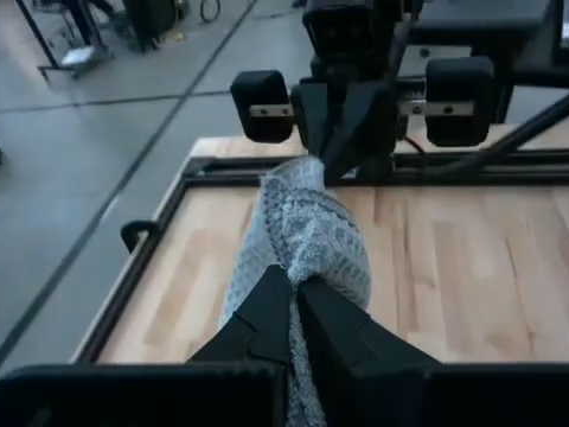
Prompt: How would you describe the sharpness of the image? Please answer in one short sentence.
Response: The image is somewhat blurry, with soft detail throughout.

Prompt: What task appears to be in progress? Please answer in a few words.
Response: Robotic handling of a cloth

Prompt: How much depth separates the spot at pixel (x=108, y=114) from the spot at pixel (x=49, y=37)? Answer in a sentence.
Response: The spot at pixel (x=49, y=37) is farther by 1.43 m.

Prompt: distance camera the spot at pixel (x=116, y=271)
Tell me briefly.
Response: 1.80 m from the camera.

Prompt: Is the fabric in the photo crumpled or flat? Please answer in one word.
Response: Crumpled

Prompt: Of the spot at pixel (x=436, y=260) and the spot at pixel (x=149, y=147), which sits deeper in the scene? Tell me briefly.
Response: the spot at pixel (x=149, y=147)

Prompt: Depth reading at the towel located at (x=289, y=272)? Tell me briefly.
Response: 0.10 m.

